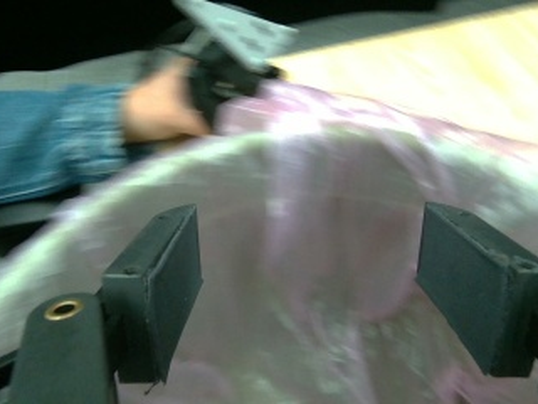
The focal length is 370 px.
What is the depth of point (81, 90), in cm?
34.3
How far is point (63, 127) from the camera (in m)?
0.333
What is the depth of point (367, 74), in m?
0.454
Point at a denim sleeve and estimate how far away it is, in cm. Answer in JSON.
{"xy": [19, 143], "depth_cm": 32.8}
